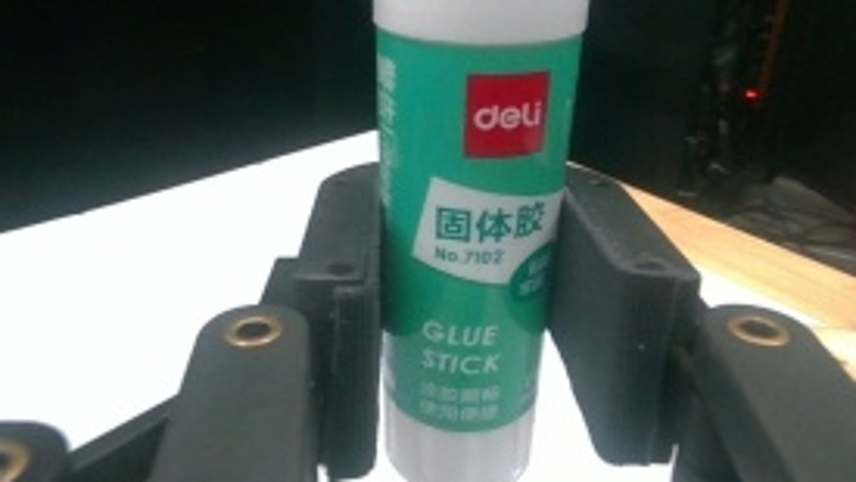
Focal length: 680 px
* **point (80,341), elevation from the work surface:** 0.0 cm
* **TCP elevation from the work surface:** 14.8 cm
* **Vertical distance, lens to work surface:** 20.3 cm
